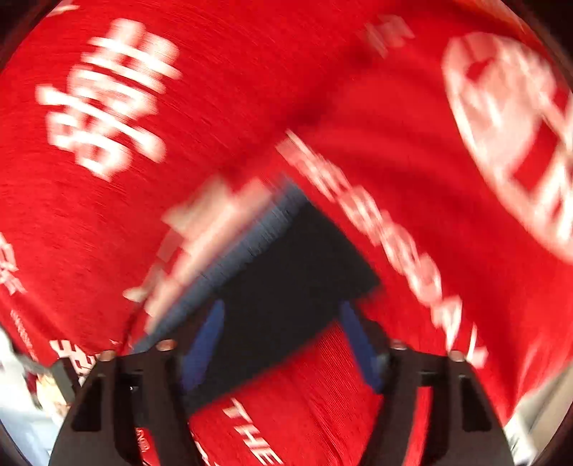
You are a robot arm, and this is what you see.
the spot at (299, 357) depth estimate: 20 centimetres
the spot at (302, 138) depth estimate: 27 centimetres
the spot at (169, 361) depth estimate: 6 centimetres
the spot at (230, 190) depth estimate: 29 centimetres
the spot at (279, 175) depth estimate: 27 centimetres
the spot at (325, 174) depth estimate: 24 centimetres
